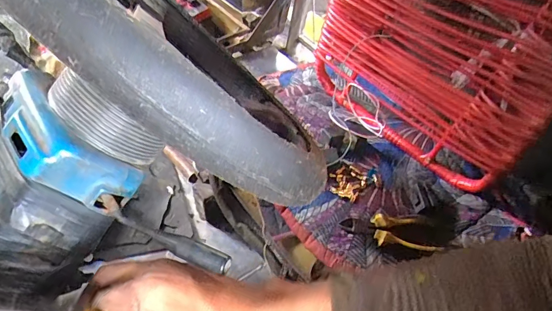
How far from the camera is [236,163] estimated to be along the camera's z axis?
0.701 ft

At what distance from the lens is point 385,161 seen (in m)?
0.683

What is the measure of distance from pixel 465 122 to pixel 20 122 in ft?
1.779

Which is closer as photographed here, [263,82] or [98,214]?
[98,214]

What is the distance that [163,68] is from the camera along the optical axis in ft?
0.610

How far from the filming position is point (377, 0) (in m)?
0.640

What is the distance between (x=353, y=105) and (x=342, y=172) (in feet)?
0.625

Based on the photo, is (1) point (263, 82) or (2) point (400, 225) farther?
(1) point (263, 82)

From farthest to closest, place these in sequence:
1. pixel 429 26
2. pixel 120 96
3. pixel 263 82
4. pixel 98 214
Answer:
pixel 263 82
pixel 429 26
pixel 98 214
pixel 120 96

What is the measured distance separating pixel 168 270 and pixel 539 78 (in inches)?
19.41

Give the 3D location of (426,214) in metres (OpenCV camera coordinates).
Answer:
(0.220, 0.087, 0.592)

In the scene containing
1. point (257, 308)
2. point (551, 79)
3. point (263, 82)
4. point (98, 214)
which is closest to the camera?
point (257, 308)

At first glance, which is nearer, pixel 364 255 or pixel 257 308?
pixel 257 308

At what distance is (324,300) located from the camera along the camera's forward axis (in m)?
0.297

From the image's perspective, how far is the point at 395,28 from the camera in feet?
2.089

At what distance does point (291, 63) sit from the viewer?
3.488 feet

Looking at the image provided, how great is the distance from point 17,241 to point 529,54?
580 mm

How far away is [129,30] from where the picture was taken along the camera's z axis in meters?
0.180

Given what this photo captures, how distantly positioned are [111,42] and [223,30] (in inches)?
43.35

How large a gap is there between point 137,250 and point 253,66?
1.697ft

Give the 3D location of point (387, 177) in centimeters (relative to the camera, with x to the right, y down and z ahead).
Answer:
(17.7, 3.5, 64.4)

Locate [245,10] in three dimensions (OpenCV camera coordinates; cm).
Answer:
(-8.0, -38.0, 106.5)

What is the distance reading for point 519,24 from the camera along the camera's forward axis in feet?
1.755
